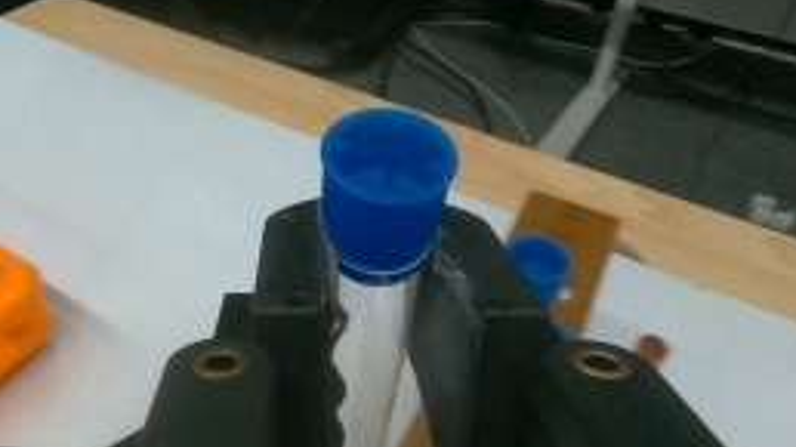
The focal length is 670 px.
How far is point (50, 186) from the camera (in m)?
0.398
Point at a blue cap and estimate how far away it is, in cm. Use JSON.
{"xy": [390, 155], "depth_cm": 7.4}
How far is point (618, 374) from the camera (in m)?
0.068
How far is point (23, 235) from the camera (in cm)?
36.6
